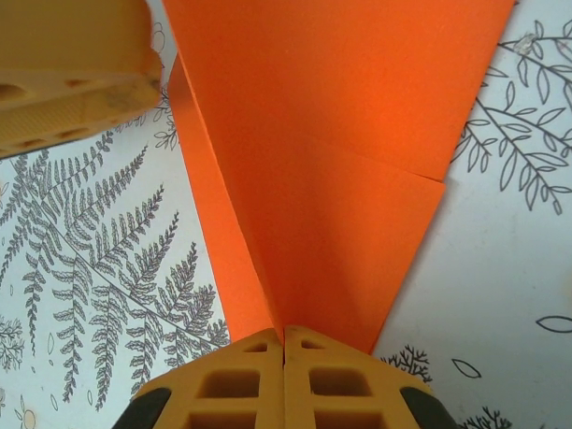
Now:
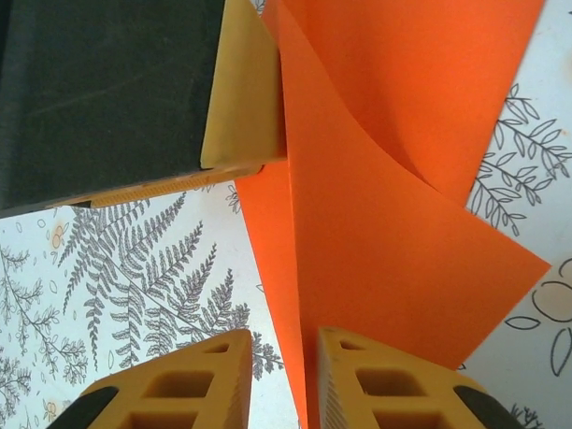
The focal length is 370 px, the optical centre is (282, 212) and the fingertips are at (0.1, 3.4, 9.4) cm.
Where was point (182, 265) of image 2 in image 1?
[138, 237]
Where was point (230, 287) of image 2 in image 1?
[193, 264]
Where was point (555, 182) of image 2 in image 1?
out of view
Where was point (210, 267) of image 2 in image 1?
[171, 240]
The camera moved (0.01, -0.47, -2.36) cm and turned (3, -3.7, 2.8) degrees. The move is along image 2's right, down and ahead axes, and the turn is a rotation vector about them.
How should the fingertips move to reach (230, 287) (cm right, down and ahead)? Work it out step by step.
Match in image 1: (193, 264)
Lens distortion: small
With the camera's turn undone = (193, 264) rotated by (-3, 3.7, -2.8) degrees = (220, 287)
Disparity in x = 220 - 230 = -10 px
Pixels from centre = 220 - 282 = -62 px
Depth = (focal length * move right - pixels from centre * move ahead) / disparity = (370 * 0.01 - (-62) * (-2.36)) / (-10) = (3.7 - 146.32) / (-10) = -142.62 / (-10) = 14.3 cm
Right of the camera = (x - centre x) * depth / focal length = (230 - 282) * 14.3 / 370 = -2.0 cm
Down from the camera = (y - centre y) * depth / focal length = (287 - 212) * 14.3 / 370 = 2.9 cm
From the fingertips = (right, down, depth) - fingertips = (-2.0, 2.9, 14.3) - (0.1, 3.4, 9.4) = (-2.1, -0.5, 4.9) cm
Between the fingers? no
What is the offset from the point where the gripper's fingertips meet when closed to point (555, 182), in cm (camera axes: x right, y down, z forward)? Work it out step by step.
Match in image 1: out of view, so can't triangulate
Depth ~ 8.9 cm
Right of the camera = (x - centre x) * depth / focal length = (555 - 282) * 8.9 / 370 = 6.6 cm
Down from the camera = (y - centre y) * depth / focal length = (182 - 212) * 8.9 / 370 = -0.7 cm
From the fingertips = (right, down, depth) - fingertips = (6.6, -0.7, 8.9) - (0.1, 3.4, 9.4) = (6.5, -4.1, -0.5) cm
Between the fingers? no
